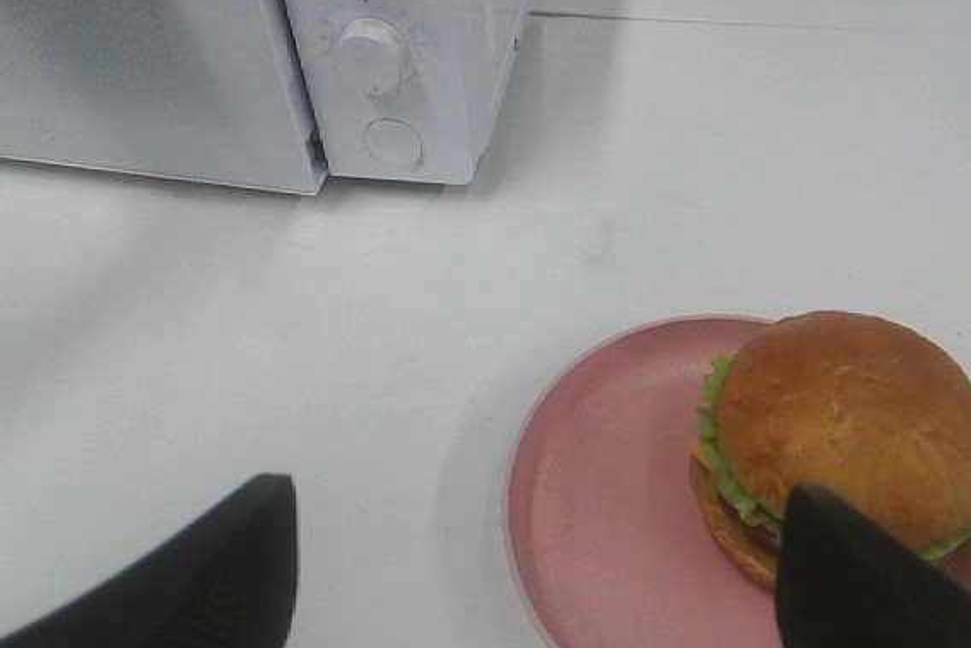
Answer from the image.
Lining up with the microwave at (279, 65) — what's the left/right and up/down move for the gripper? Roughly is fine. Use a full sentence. The in-plane displacement between the gripper axis and the microwave amounts to 144mm left and 31mm up.
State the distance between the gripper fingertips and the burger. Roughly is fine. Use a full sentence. Measured at the fingertips, my distance to the burger is 218mm.
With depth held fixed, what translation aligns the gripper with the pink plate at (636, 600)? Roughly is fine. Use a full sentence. Lining the jaws up with the pink plate requires a translation of 42mm right and 170mm down.
